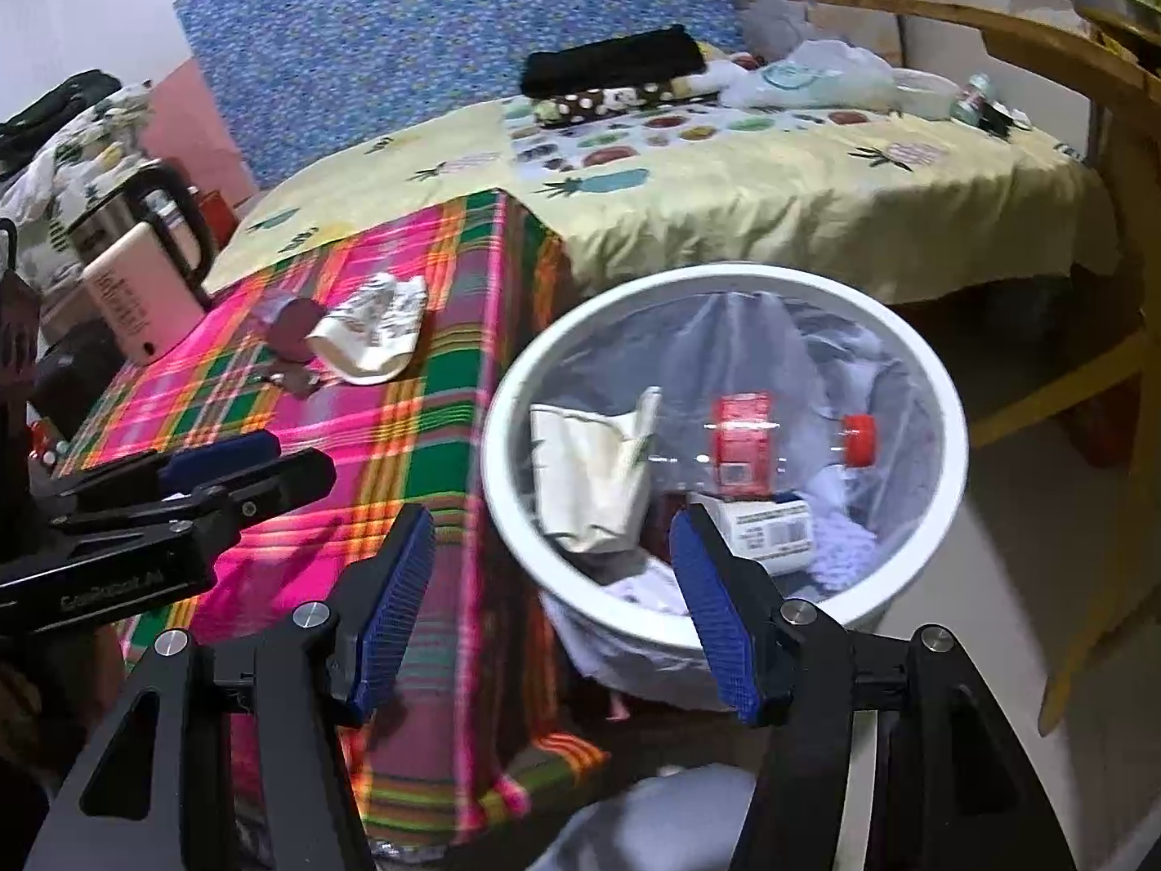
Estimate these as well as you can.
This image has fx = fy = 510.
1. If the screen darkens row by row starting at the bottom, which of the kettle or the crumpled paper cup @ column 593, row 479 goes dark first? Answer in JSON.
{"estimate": "the crumpled paper cup"}
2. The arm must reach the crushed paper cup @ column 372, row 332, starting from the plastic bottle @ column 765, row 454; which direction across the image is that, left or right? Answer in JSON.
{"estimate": "left"}
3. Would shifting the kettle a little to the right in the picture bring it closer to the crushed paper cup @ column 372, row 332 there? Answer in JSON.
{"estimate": "yes"}
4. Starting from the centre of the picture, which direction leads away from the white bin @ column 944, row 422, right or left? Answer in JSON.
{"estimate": "left"}
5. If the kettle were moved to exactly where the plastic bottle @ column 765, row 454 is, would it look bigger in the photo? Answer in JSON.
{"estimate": "yes"}
